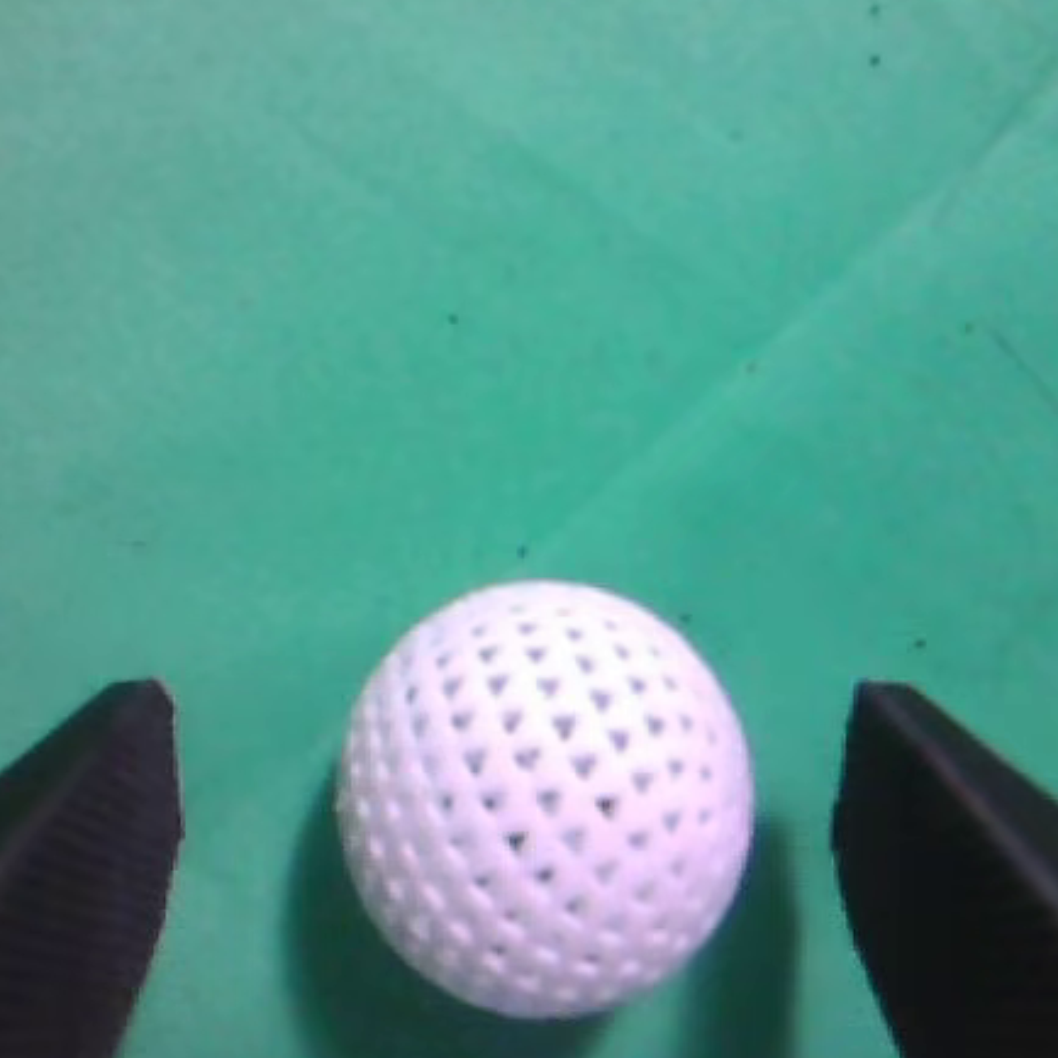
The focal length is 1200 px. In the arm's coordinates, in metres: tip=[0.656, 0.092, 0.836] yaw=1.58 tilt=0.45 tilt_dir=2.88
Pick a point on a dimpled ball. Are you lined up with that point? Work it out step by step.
Dimpled ball: at (549, 803)
Where the gripper would land: (519, 774)
Error right in the image ~ -0.001 m
Error up in the image ~ 0.003 m
Image right, in the arm's axes = (cos(yaw), sin(yaw)) = (cos(1.58), sin(1.58)) = (-0.009, 1.000)
Image up, in the arm's axes = (-sin(yaw), cos(yaw)) = (-1.000, -0.009)
Move = error right * image right + error up * image up = -0.001 * (-0.009, 1.000) + 0.003 * (-1.000, -0.009) = (-0.003, -0.001) m
Goal = tip + move = (0.656, 0.092) + (-0.003, -0.001) = (0.653, 0.091) m
Distance to move = sqrt((-0.003)**2 + (-0.001)**2) = 0.003 m
Lined up (within 0.02 m)? 0.003 < 0.02, so yes
